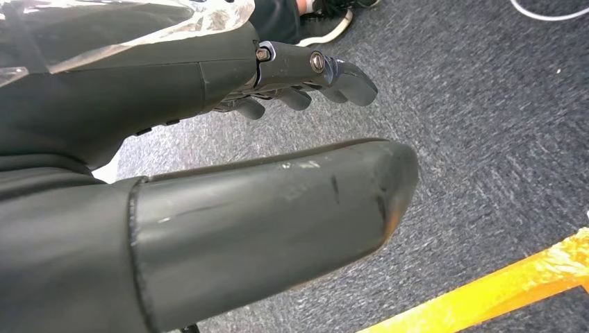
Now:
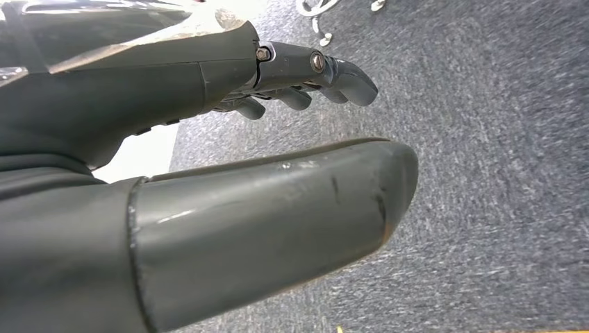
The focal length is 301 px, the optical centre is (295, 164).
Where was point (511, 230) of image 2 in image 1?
[431, 205]
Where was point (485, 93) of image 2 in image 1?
[387, 99]
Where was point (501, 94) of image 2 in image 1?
[399, 97]
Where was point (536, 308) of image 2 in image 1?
[463, 263]
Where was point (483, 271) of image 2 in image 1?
[418, 246]
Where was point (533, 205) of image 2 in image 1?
[442, 180]
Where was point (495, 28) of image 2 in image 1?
[383, 47]
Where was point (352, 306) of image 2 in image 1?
[319, 313]
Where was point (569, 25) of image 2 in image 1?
[432, 39]
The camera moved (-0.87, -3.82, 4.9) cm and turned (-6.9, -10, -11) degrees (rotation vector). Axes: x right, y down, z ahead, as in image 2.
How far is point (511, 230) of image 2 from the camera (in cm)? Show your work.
Same point in image 1: (431, 205)
Lens distortion: small
With the camera's turn undone = (431, 205) rotated by (6.9, 10, 11) degrees = (489, 203)
Disparity in y = 203 - 230 = -27 px
Pixels from centre = 203 - 164 = 39 px
Depth = (focal length × move down - pixels from centre × move ahead) / disparity = (301 × (-3.82) - 39 × 4.9) / (-27) = (-1149.82 - 191.1) / (-27) = -1340.92 / (-27) = 49.7 cm
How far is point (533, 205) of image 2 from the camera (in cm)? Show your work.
Same point in image 1: (442, 180)
Lens distortion: small
With the camera's turn undone = (442, 180) rotated by (6.9, 10, 11) degrees = (510, 180)
Disparity in y = 180 - 205 = -25 px
Pixels from centre = 180 - 164 = 16 px
Depth = (focal length × move down - pixels from centre × move ahead) / disparity = (301 × (-3.82) - 16 × 4.9) / (-25) = (-1149.82 - 78.4) / (-25) = -1228.22 / (-25) = 49.1 cm
